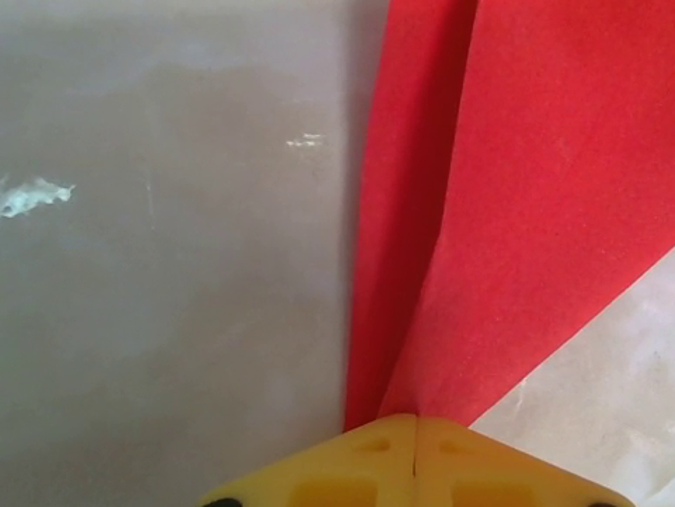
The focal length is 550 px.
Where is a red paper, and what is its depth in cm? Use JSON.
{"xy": [431, 13], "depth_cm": 8.4}
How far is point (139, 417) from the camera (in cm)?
7.9
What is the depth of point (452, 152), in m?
0.090
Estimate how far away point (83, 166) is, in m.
0.071
